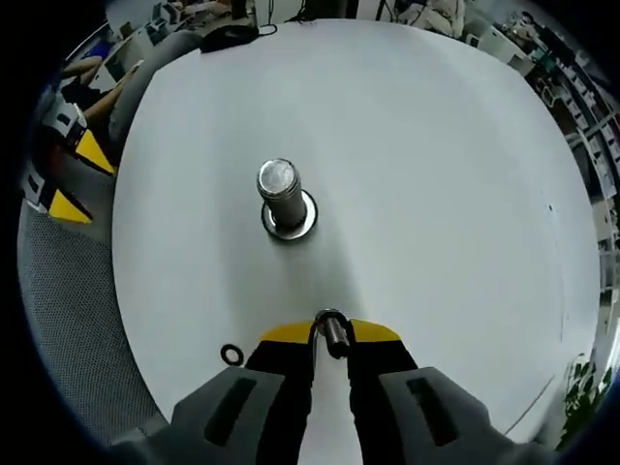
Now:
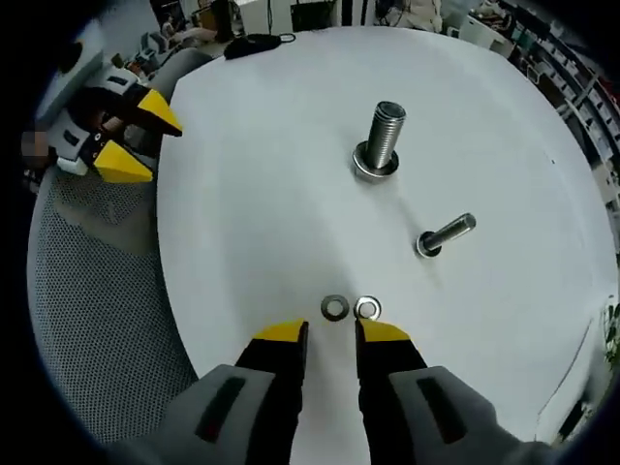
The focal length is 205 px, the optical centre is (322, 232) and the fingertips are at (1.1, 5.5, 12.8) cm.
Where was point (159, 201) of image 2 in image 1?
[118, 208]
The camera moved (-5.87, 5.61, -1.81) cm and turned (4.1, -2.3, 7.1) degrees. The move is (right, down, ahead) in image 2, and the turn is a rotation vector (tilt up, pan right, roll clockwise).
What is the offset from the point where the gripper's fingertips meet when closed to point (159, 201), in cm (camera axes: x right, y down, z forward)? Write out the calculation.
In image 1: (118, 208)
Lens distortion: too large to triangulate
Estimated depth ~ 16.7 cm
Right of the camera ~ -17.6 cm
Down from the camera ~ -3.3 cm
Offset = (right, down, depth) - fingertips = (-17.6, -3.3, 16.7) - (1.1, 5.5, 12.8) = (-18.7, -8.8, 3.9) cm
Is that point where the fingertips would close? no
